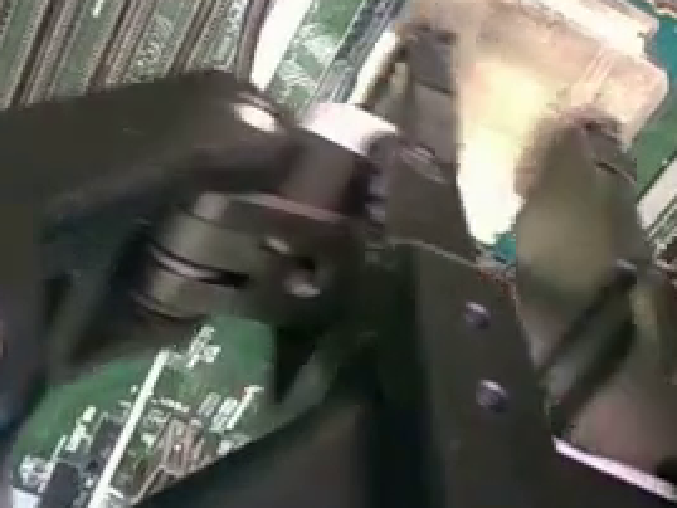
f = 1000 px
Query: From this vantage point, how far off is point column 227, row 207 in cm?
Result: The camera is 10.3 centimeters from point column 227, row 207.
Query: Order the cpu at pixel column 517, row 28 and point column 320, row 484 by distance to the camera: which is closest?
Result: Closer: point column 320, row 484
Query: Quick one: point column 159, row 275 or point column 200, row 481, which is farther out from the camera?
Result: Point column 159, row 275 is farther.
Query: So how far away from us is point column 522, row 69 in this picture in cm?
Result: 14.9 centimeters.
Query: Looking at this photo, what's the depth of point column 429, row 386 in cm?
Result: About 7.8 centimeters from the camera.
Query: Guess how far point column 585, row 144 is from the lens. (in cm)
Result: Estimated at 14.3 centimeters.
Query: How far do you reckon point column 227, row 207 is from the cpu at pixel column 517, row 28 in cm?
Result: roughly 6.4 centimeters
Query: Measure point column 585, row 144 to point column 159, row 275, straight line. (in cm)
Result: Just about 6.9 centimeters.
